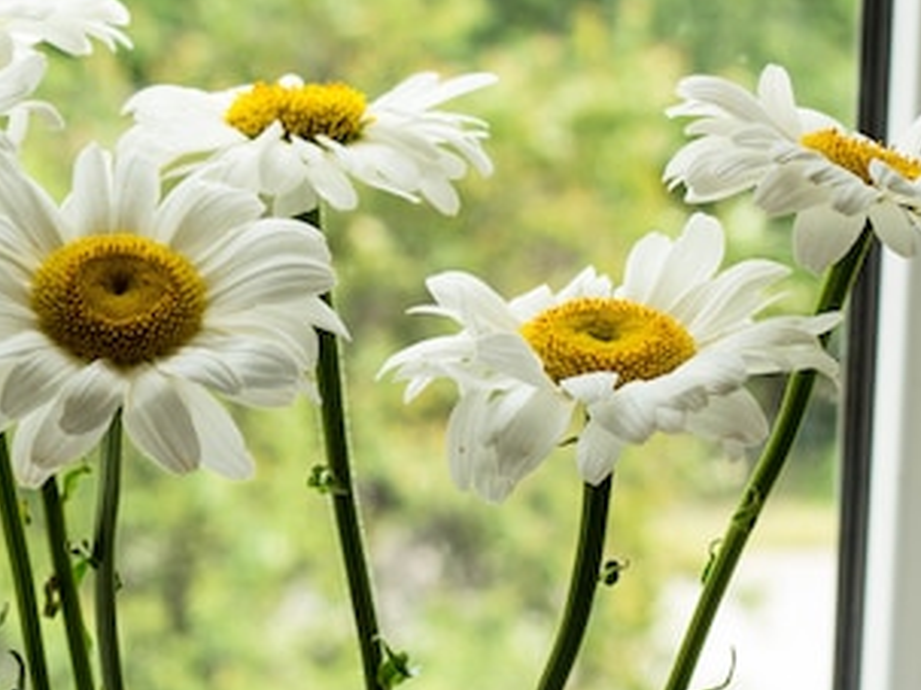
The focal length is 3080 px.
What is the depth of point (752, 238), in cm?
77.5
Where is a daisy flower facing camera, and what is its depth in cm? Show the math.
Pixel: (606, 360)
Edges: (411, 396), (837, 317)
Size in the image = sqrt((837 - 411)^2 + (396 - 317)^2) = 433 px
Actual size: about 7.7 cm
Distance from the camera = focal length * actual size / size in the image = 3080 * 7.7 / 433 = 54.8 cm
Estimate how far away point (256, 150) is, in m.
0.57
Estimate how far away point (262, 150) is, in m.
0.57
